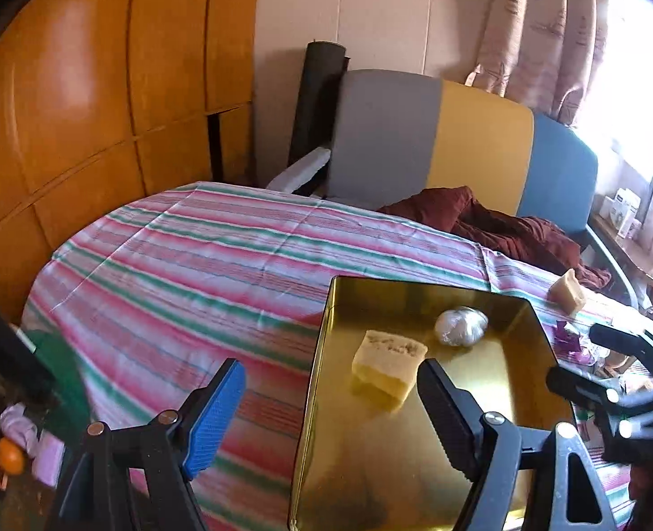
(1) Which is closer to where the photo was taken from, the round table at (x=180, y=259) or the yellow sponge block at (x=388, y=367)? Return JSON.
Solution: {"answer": "yellow sponge block"}
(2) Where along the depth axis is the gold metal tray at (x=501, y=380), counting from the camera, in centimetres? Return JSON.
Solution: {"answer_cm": 26.5}
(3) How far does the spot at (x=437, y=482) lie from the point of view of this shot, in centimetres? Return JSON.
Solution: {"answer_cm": 18.0}
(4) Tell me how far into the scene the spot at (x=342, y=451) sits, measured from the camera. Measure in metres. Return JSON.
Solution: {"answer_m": 0.210}
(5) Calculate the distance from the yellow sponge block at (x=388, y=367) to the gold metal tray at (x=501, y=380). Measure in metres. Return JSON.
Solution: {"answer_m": 0.160}
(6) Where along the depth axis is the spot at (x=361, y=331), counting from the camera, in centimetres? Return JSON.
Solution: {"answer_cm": 32.3}
